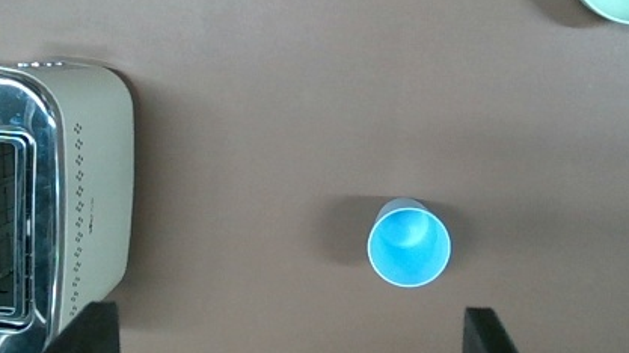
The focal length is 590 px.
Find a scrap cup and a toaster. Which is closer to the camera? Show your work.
Scrap cup: at (409, 243), depth: about 61.1 cm
Toaster: at (33, 135), depth: about 45.2 cm
Depths: 45.2 < 61.1
Answer: toaster
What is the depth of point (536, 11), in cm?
60.3
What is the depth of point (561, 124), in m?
0.614
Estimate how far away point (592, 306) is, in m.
0.635
